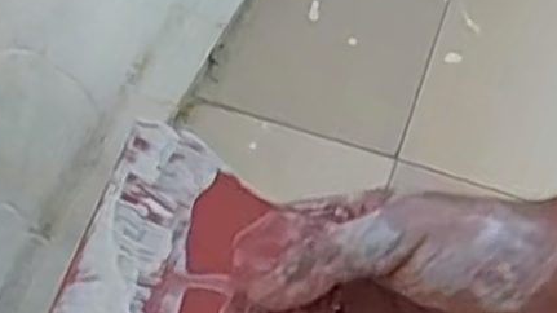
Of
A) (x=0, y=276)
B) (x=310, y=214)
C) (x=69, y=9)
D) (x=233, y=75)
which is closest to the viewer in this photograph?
(x=310, y=214)

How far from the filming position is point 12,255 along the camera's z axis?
122.2 cm

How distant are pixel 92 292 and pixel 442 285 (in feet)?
0.451

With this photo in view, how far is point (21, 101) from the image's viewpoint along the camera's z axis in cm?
106.2

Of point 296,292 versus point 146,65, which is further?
point 146,65

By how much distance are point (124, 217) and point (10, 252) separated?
86.6 centimetres

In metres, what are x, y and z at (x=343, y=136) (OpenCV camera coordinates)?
(0.104, -0.032, 1.581)

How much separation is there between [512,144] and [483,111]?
7.6 centimetres

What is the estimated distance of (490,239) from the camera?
13.81 inches

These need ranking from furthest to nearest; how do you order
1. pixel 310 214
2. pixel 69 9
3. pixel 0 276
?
pixel 0 276
pixel 69 9
pixel 310 214

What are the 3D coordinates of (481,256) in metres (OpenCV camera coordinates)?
(0.072, 0.035, 0.347)

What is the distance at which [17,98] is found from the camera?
1049 mm

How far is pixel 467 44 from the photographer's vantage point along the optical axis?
1.638 meters

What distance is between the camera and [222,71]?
1607mm

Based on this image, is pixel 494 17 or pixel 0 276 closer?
pixel 0 276

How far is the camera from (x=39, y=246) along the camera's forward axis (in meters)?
1.264

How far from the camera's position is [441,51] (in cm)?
163.6

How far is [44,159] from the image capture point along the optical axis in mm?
1166

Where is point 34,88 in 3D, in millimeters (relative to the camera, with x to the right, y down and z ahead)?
(-267, -74, 1074)

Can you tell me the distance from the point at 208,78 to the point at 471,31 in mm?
446

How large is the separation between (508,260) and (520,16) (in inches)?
55.11

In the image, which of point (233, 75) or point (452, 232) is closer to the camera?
point (452, 232)

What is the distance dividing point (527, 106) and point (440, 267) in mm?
1338
